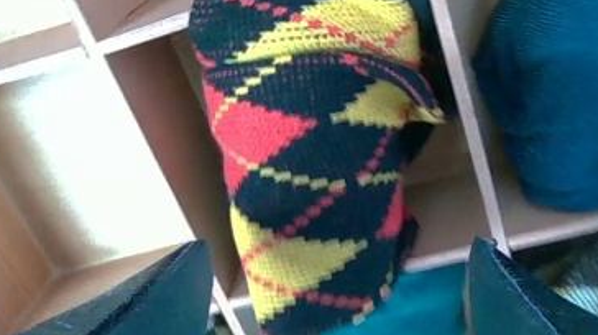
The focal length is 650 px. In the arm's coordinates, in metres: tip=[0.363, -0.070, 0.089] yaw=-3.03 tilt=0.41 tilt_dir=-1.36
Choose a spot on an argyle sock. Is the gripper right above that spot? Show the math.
Argyle sock: pixel (316, 84)
Going straight down, the gripper lands at: (341, 225)
Offset right in the image ≈ -0.006 m
Offset up in the image ≈ 0.035 m
Image right, in the arm's axes = (cos(yaw), sin(yaw)) = (cos(-3.03), sin(-3.03)) = (-0.994, -0.111)
Image up, in the arm's axes = (-sin(yaw), cos(yaw)) = (0.111, -0.994)
Move = offset right × image right + offset up × image up = -0.006 × (-0.994, -0.111) + 0.035 × (0.111, -0.994) = (0.010, -0.034) m
Target = tip + move = (0.363, -0.070) + (0.010, -0.034) = (0.373, -0.104) m
Length of the move = √(0.010² + (-0.034)²) = 0.035 m
Lined up (within 0.02 m)? 0.035 ≥ 0.02, so no
